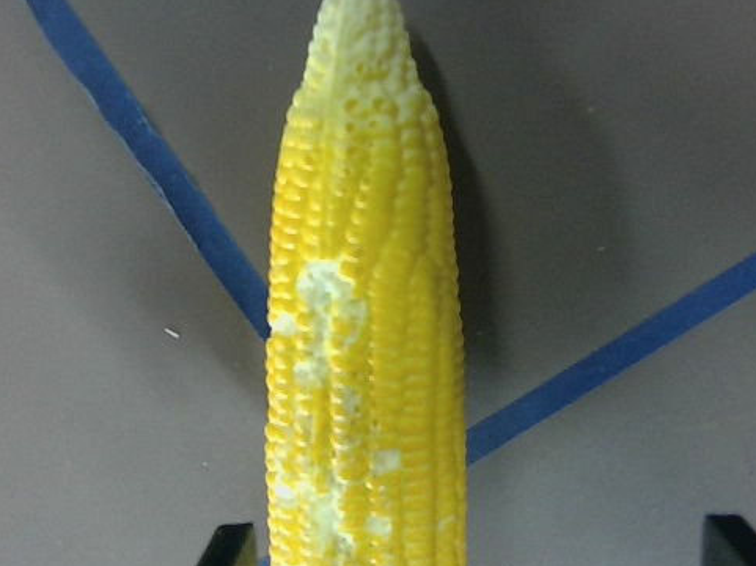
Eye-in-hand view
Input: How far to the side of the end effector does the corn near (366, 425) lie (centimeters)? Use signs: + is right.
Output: -2.4
